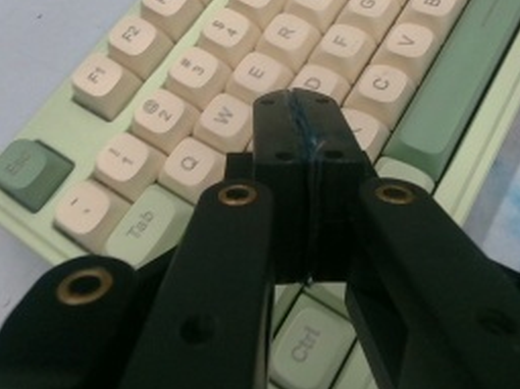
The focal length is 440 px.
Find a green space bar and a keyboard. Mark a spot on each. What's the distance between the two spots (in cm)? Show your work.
Green space bar: at (425, 141), depth ≈ 12.9 cm
Keyboard: at (386, 9), depth ≈ 15.1 cm
Difference across the image ≈ 4.6 cm
Depth difference = 15.1 − 12.9 = 2.2 cm
Total distance = √(difference across the image² + depth difference²) = √(4.6² + 2.2²) = 5.1 cm
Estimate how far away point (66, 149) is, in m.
0.149
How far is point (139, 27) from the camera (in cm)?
15.5
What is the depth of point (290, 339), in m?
0.111
